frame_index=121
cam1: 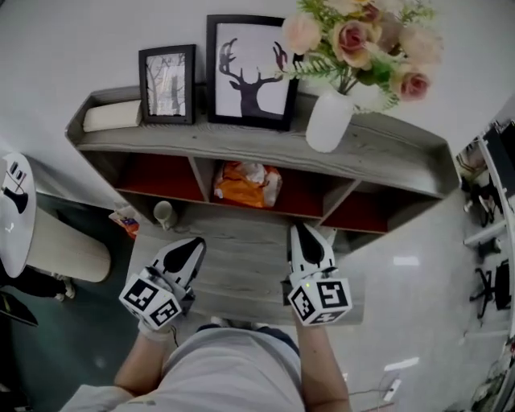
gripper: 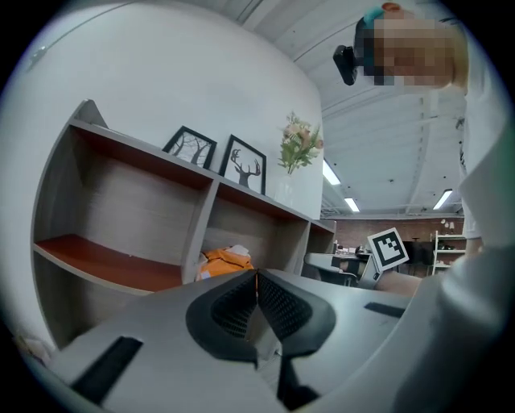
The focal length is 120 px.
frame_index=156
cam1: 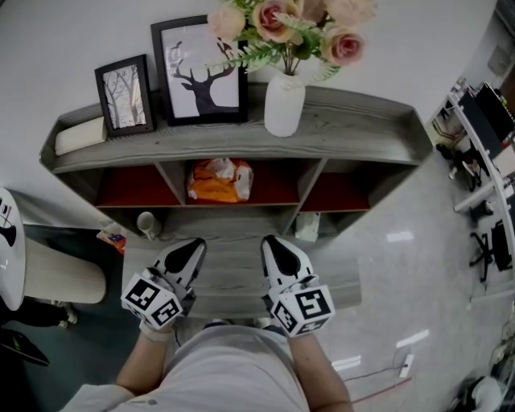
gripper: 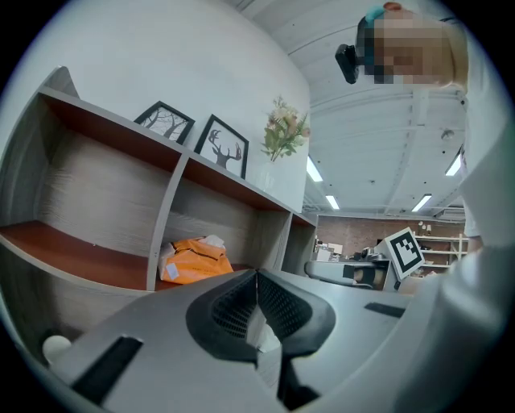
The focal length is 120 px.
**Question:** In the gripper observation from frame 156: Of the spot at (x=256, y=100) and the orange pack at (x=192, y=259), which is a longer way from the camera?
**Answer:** the spot at (x=256, y=100)

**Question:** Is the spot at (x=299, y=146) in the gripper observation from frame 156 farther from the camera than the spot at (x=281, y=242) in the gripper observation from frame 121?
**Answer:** yep

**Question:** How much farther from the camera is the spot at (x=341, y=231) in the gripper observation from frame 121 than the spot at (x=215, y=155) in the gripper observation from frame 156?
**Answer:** 311.5 cm

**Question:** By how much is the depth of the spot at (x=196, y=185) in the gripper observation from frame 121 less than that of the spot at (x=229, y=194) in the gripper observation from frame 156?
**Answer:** 7.6 cm

